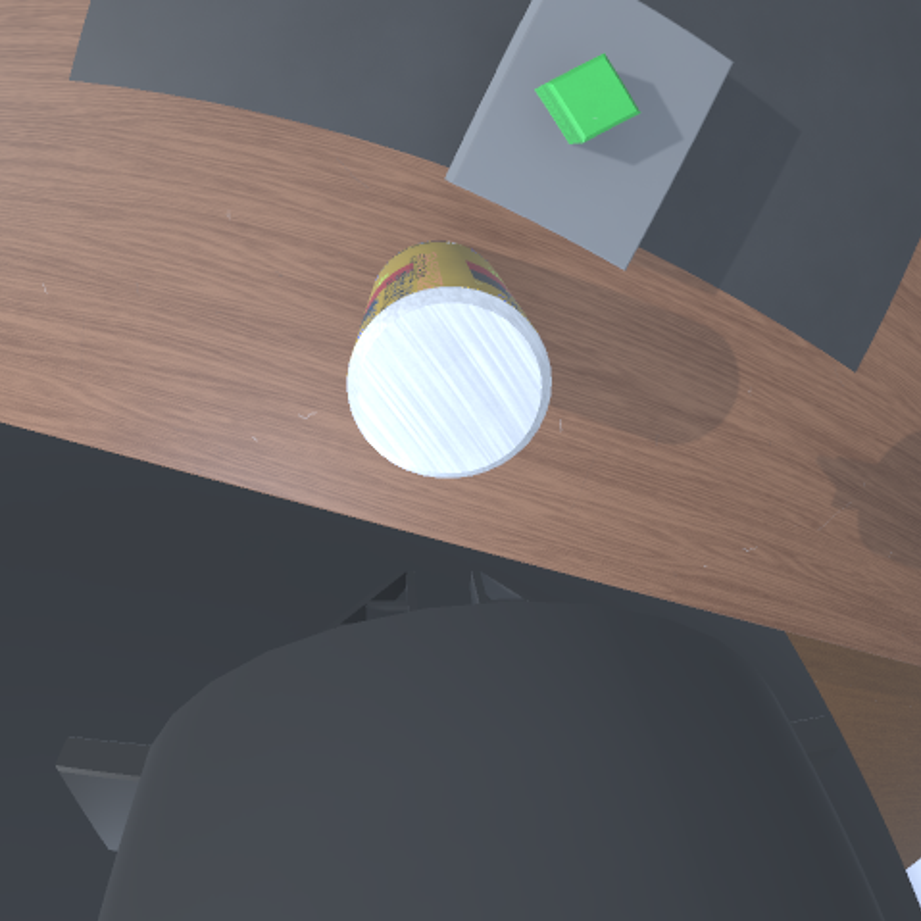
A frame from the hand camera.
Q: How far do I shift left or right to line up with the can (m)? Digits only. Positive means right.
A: 0.007
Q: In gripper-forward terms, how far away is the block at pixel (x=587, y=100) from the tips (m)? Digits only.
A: 0.116
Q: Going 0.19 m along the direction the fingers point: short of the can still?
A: no
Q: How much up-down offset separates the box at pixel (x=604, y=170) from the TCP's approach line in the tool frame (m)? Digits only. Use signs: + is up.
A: 0.080
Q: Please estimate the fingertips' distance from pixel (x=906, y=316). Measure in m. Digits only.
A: 0.361
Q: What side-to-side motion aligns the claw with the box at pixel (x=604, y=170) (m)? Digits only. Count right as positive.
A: 0.070
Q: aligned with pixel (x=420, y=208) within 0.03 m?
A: no
